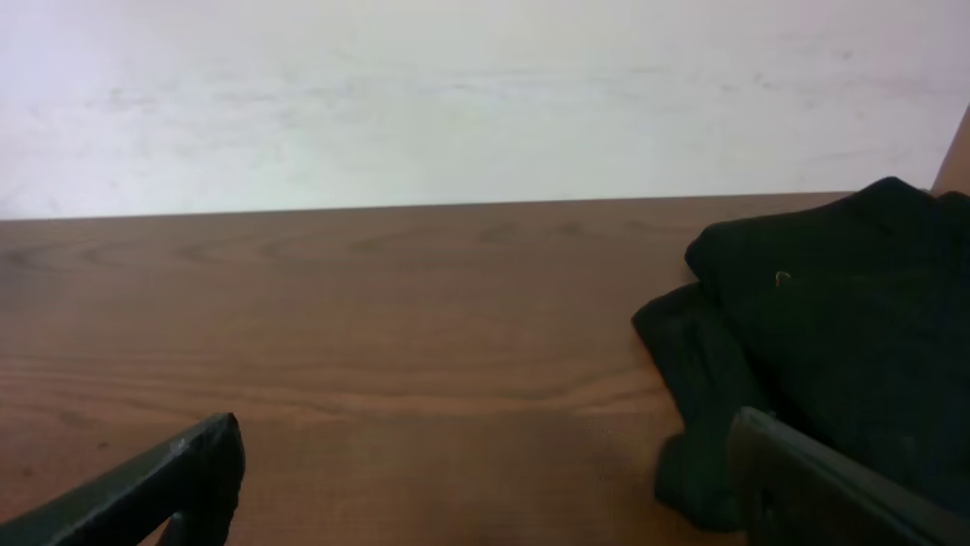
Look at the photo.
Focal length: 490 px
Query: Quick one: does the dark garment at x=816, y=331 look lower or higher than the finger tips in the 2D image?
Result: higher
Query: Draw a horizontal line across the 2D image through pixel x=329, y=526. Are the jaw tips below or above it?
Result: above
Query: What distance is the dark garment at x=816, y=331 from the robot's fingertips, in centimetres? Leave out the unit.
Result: 27.5
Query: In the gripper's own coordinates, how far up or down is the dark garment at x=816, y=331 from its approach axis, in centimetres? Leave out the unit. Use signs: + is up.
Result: -8.0
